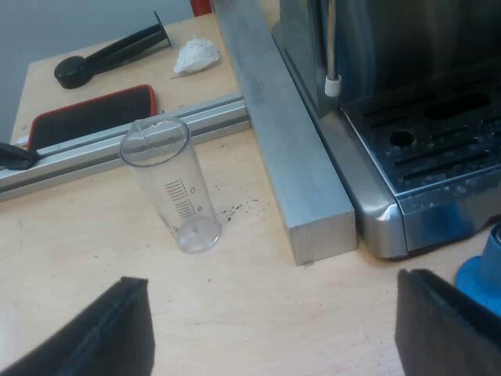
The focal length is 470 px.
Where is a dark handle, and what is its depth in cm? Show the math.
Pixel: (14, 158)
Opposite edges: (15, 169), (21, 148)
Size in pixels = sqrt((21 - 15)^2 + (169 - 148)^2) = 22 px
Physical size ≈ 2.3 cm
Depth = focal length * physical size / size in pixels = 470 * 2.3 / 22 = 49.1 cm
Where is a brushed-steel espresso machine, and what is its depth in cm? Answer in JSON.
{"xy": [408, 119], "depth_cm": 39.6}
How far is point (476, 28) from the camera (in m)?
0.40
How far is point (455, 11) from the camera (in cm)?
38.3
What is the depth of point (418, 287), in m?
0.10
